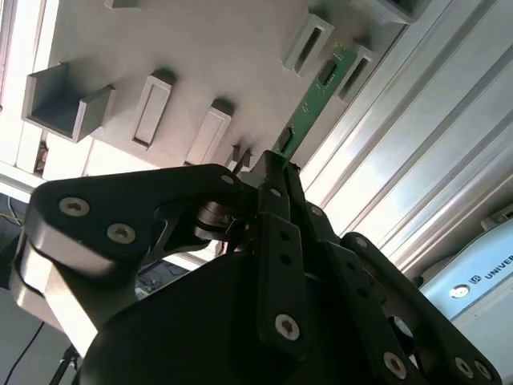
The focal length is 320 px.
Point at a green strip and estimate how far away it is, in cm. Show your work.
Position in the image: (319, 92)
Opposite edges: (282, 155), (347, 49)
Size in the image = sqrt((347 - 282)^2 + (155 - 49)^2) = 124 px
Physical size: about 6.0 cm
Distance from the camera = focal length * physical size / size in the image = 320 * 6.0 / 124 = 15.5 cm
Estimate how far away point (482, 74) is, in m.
0.23
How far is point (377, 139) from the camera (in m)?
0.26
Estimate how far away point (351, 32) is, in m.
0.21
